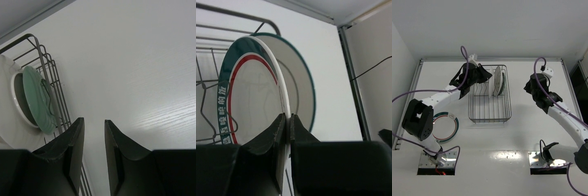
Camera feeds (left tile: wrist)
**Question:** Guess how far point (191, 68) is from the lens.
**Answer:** 32.5 cm

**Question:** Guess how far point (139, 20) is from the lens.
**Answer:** 38.2 cm

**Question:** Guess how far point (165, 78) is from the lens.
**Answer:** 33.8 cm

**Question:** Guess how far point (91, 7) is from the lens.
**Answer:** 43.5 cm

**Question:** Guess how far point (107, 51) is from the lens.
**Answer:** 39.3 cm

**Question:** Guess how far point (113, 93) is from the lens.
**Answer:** 36.8 cm

